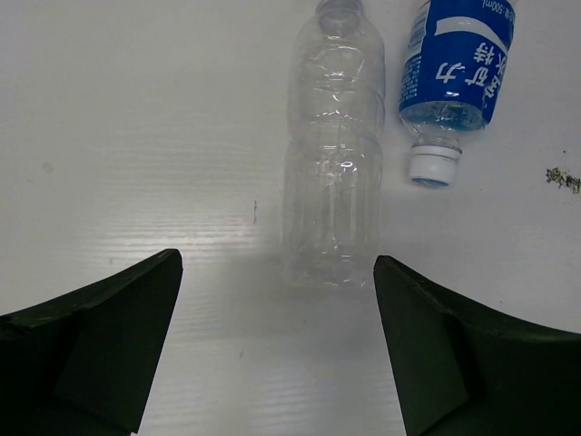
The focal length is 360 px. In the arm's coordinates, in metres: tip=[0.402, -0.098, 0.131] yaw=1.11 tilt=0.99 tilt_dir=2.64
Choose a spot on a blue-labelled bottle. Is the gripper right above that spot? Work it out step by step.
Blue-labelled bottle: pixel (454, 64)
Spot straight below the gripper: (273, 259)
Gap right in the picture ≈ 0.105 m
Gap up in the picture ≈ 0.116 m
Picture right, in the arm's axes = (cos(yaw), sin(yaw)) = (cos(1.11), sin(1.11)) = (0.445, 0.896)
Picture up, in the arm's axes = (-sin(yaw), cos(yaw)) = (-0.896, 0.445)
Move = gap right · picture right + gap up · picture up = 0.105 · (0.445, 0.896) + 0.116 · (-0.896, 0.445) = (-0.057, 0.146) m
Target = tip + move = (0.402, -0.098) + (-0.057, 0.146) = (0.345, 0.048) m
Distance to move = √((-0.057)² + 0.146²) = 0.157 m
Lined up (within 0.02 m)? 0.157 ≥ 0.02, so no
